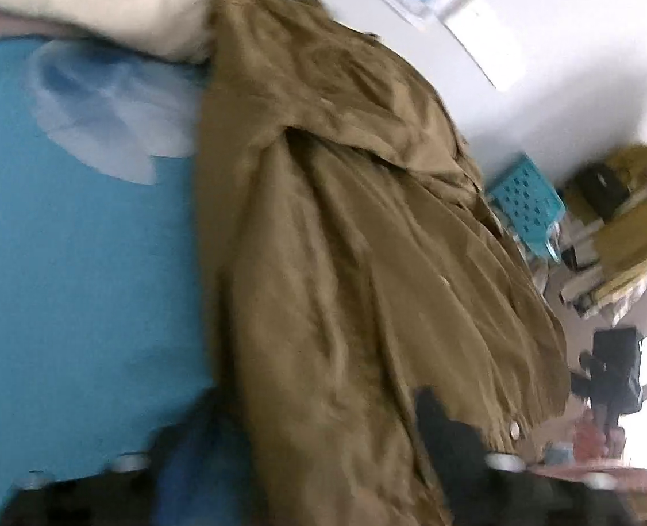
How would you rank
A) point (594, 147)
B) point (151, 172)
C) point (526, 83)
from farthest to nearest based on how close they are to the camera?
point (594, 147)
point (526, 83)
point (151, 172)

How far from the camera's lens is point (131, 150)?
15.4 cm

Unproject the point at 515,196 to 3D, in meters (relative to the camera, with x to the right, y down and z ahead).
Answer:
(0.561, -0.207, 0.913)

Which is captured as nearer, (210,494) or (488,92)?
(210,494)

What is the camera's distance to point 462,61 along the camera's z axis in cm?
56.8

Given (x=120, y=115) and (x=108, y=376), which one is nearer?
(x=108, y=376)

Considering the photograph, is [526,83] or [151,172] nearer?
[151,172]

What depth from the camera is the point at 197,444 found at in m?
0.089

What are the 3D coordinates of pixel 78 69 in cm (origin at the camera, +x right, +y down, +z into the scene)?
(-14.2, -11.9, 14.8)

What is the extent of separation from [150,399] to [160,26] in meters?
0.221

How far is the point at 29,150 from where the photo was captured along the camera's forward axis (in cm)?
11.4

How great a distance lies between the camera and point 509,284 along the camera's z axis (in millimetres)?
348

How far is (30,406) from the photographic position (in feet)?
0.246

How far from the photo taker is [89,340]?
0.327 feet

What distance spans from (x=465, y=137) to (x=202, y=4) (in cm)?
73.6

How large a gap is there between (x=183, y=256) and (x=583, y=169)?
141.1cm

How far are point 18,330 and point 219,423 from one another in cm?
8.0

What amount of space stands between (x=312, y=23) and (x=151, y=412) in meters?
0.348

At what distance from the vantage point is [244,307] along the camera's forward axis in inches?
4.73

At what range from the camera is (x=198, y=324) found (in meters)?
0.130

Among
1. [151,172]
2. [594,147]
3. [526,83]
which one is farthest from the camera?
[594,147]

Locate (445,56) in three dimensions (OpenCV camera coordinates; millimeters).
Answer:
(228, -394, 552)

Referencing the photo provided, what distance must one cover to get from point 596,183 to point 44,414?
1.422 m
